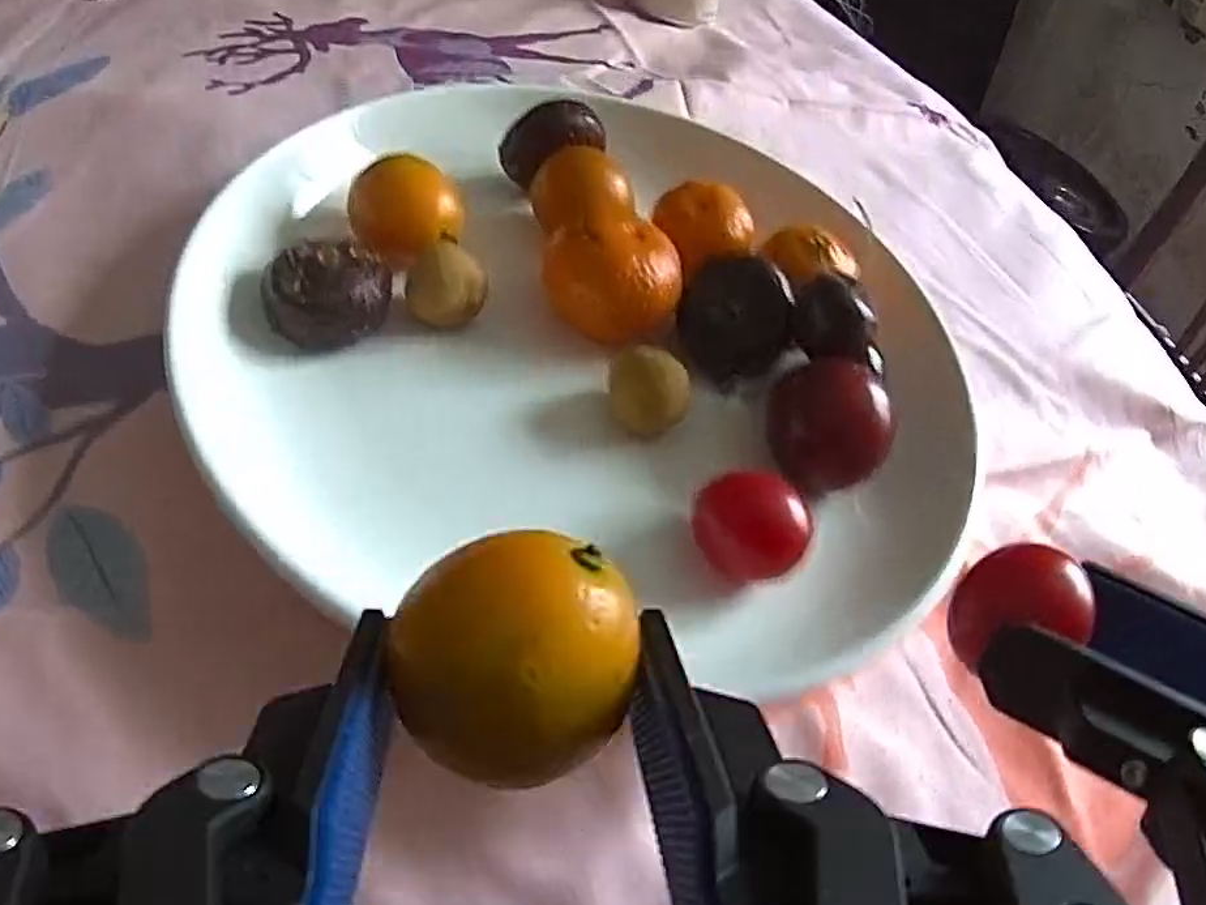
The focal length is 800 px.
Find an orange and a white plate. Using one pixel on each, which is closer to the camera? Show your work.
Orange: at (510, 648), depth ≈ 9.8 cm
White plate: at (380, 453), depth ≈ 22.1 cm
Comparison: 9.8 < 22.1
Answer: orange
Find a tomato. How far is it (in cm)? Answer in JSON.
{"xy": [751, 519], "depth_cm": 19.6}
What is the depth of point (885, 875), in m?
0.062
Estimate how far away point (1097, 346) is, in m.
0.316
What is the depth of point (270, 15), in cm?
39.9
